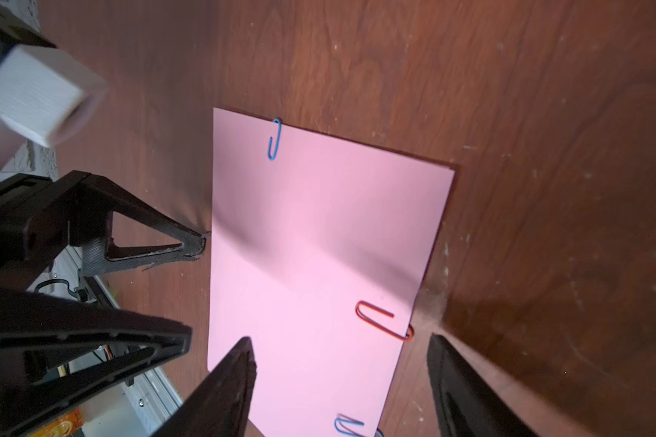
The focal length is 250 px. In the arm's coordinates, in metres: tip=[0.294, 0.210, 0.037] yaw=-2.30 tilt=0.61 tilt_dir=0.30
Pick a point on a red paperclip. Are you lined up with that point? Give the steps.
Red paperclip: at (362, 302)
Going straight down, the gripper lands at: (376, 314)
Error right in the image ≈ -0.008 m
Error up in the image ≈ 0.004 m
Image right, in the arm's axes = (cos(yaw), sin(yaw)) = (cos(-2.30), sin(-2.30)) = (-0.666, -0.746)
Image up, in the arm's axes = (-sin(yaw), cos(yaw)) = (0.746, -0.666)
Move = error right × image right + error up × image up = -0.008 × (-0.666, -0.746) + 0.004 × (0.746, -0.666) = (0.008, 0.003) m
Target = tip + move = (0.294, 0.210) + (0.008, 0.003) = (0.302, 0.213) m
Length of the move = √(0.008² + 0.003²) = 0.009 m
Lined up (within 0.02 m)? 0.009 < 0.02, so yes
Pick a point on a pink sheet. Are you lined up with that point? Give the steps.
Pink sheet: at (327, 218)
Going straight down, the gripper lands at: (376, 314)
Error right in the image ≈ -0.027 m
Error up in the image ≈ 0.040 m
Image right, in the arm's axes = (cos(yaw), sin(yaw)) = (cos(-2.30), sin(-2.30)) = (-0.666, -0.746)
Image up, in the arm's axes = (-sin(yaw), cos(yaw)) = (0.746, -0.666)
Move = error right × image right + error up × image up = -0.027 × (-0.666, -0.746) + 0.040 × (0.746, -0.666) = (0.048, -0.006) m
Target = tip + move = (0.294, 0.210) + (0.048, -0.006) = (0.342, 0.204) m
Length of the move = √(0.048² + (-0.006)²) = 0.048 m
Lined up (within 0.02 m)? 0.048 ≥ 0.02, so no
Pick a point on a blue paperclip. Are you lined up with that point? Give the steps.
Blue paperclip: at (271, 157)
Going straight down, the gripper lands at: (376, 314)
Error right in the image ≈ -0.064 m
Error up in the image ≈ 0.069 m
Image right, in the arm's axes = (cos(yaw), sin(yaw)) = (cos(-2.30), sin(-2.30)) = (-0.666, -0.746)
Image up, in the arm's axes = (-sin(yaw), cos(yaw)) = (0.746, -0.666)
Move = error right × image right + error up × image up = -0.064 × (-0.666, -0.746) + 0.069 × (0.746, -0.666) = (0.094, 0.002) m
Target = tip + move = (0.294, 0.210) + (0.094, 0.002) = (0.388, 0.212) m
Length of the move = √(0.094² + 0.002²) = 0.094 m
Lined up (within 0.02 m)? 0.094 ≥ 0.02, so no
